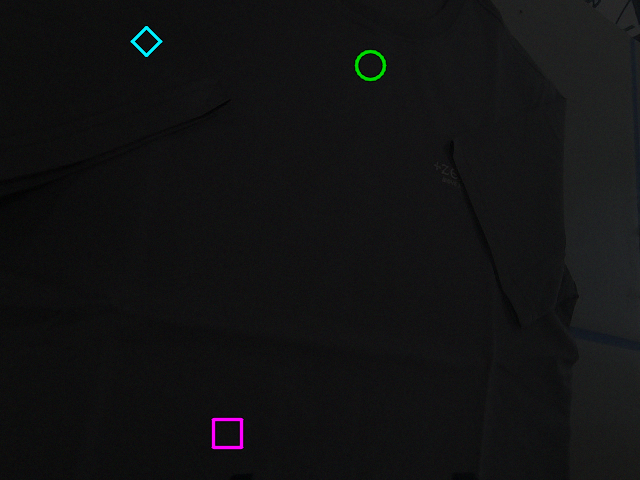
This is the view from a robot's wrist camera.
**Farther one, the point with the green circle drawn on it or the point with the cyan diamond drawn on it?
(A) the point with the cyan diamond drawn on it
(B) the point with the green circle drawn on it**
B

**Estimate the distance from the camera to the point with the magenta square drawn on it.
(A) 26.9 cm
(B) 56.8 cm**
A

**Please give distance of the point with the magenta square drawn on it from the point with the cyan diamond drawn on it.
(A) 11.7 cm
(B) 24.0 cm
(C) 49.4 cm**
B

